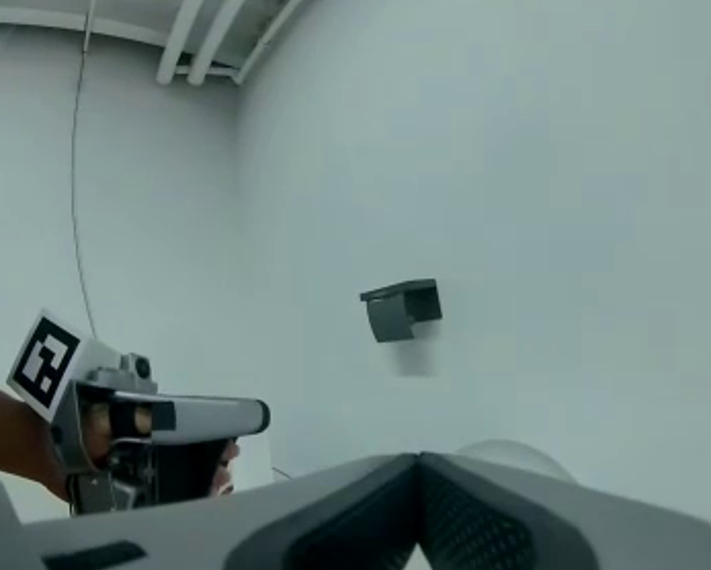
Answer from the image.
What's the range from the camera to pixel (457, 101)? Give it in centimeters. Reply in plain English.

The distance between the lens and pixel (457, 101) is 65.2 cm.

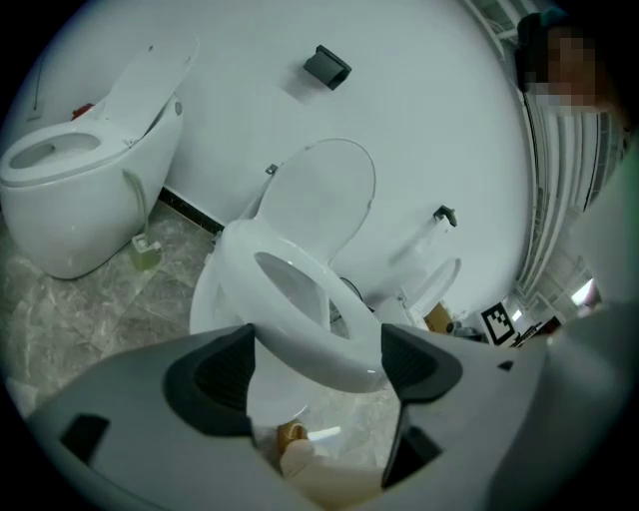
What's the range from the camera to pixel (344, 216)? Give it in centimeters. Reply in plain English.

The distance between the lens and pixel (344, 216) is 52.9 cm.

